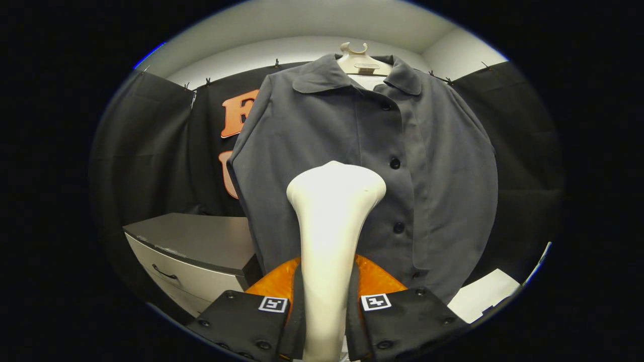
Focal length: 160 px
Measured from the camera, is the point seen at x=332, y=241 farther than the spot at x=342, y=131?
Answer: No
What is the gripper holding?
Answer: It is holding a smooth white object with a wide, rounded end.
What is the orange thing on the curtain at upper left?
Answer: It is a large orange letter shape.
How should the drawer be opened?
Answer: Grip its dark handle and pull it gently straight out.
